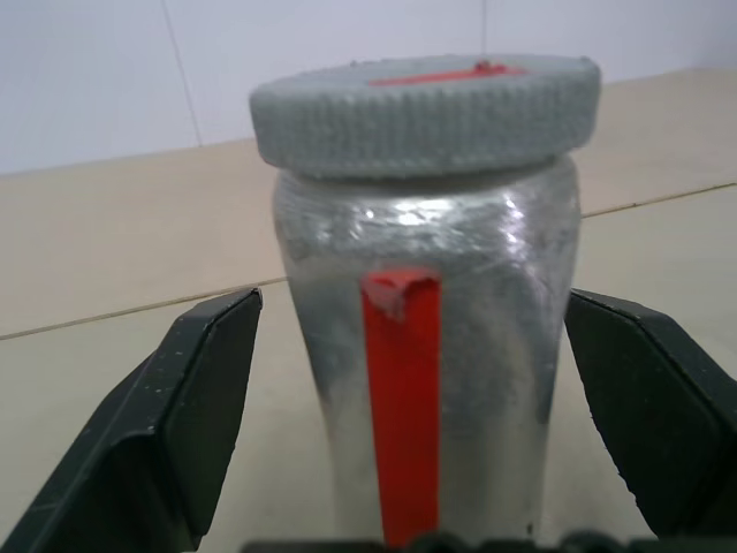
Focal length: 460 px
> Quick one: depth of the spot at pixel (609, 383)? Measure in millimetres. Answer in a sentence.
The camera is 79 mm from the spot at pixel (609, 383).
> Determine whether the spot at pixel (152, 479) or the spot at pixel (203, 122) is closer to the camera. Answer in a sentence.
The closer one is the spot at pixel (152, 479).
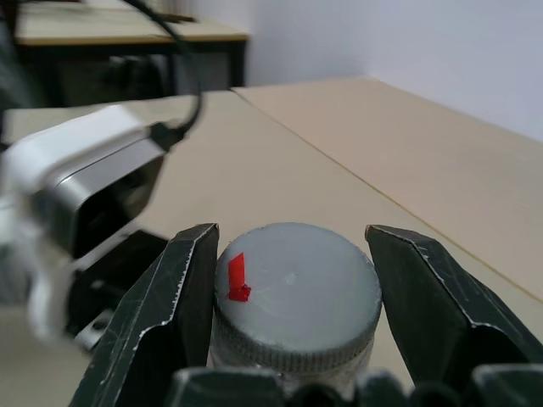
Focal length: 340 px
> Quick one: depth of the spot at pixel (251, 259)? Measure in millimetres. Answer in a sentence.
The camera is 91 mm from the spot at pixel (251, 259).
> Determine whether the spot at pixel (77, 154) or the grey lid near (292, 293) is closer to the camera. Answer in a sentence.
The closer one is the grey lid near (292, 293).
